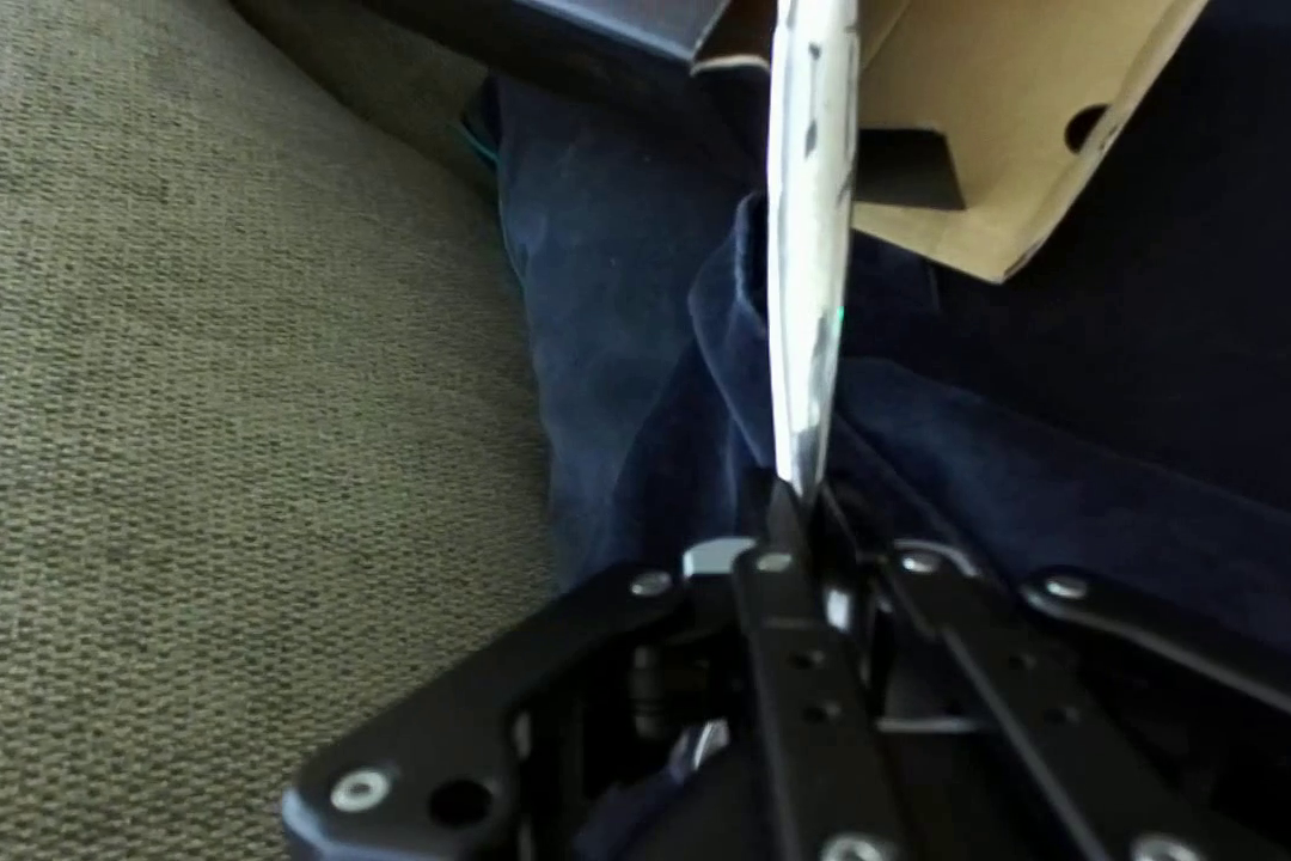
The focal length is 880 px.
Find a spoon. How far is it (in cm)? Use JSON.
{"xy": [812, 227], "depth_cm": 15.0}
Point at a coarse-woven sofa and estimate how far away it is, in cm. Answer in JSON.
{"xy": [197, 420], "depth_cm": 23.4}
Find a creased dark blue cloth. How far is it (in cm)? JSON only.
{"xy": [626, 300], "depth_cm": 26.8}
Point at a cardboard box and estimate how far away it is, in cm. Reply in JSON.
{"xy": [1045, 72], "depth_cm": 21.5}
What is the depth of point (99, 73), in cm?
28.4
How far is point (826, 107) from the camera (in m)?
0.145
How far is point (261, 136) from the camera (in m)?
0.315
